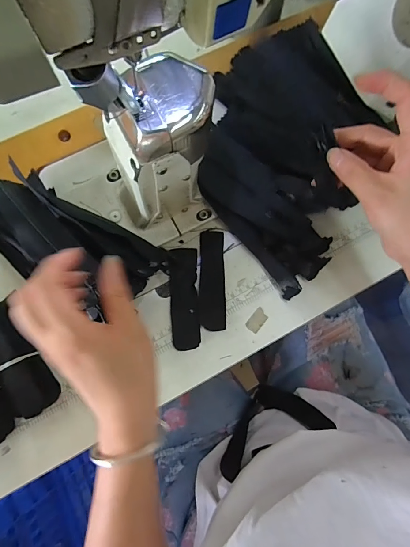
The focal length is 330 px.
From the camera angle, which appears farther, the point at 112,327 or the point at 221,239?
the point at 221,239

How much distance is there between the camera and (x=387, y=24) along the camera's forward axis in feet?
0.991

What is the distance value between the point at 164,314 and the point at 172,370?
61mm

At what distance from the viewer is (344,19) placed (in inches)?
13.59

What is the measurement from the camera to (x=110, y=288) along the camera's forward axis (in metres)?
0.257

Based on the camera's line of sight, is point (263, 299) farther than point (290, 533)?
Yes

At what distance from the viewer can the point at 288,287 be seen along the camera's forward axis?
14.13 inches

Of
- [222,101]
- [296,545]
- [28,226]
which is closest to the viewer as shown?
[296,545]

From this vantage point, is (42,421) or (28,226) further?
(42,421)

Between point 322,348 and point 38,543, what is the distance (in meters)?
0.597

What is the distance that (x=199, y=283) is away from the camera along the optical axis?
37.2 centimetres

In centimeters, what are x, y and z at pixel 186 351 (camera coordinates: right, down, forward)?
(-2.1, 8.6, 36.0)

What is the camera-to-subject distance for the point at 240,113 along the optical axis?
38.8 centimetres

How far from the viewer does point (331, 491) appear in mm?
239

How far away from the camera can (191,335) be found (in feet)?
1.169

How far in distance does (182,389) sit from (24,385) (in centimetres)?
15.9

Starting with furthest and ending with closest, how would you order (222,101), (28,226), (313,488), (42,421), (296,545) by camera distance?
(222,101) > (42,421) > (28,226) > (313,488) > (296,545)

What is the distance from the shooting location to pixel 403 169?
243mm

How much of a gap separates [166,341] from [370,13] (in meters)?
0.384

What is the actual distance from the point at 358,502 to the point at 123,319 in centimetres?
21.4

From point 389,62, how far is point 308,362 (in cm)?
40.8

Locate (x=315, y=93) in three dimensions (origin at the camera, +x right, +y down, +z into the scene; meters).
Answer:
(0.124, -0.202, 0.369)

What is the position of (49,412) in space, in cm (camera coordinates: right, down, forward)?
(-16.7, 15.0, 35.3)
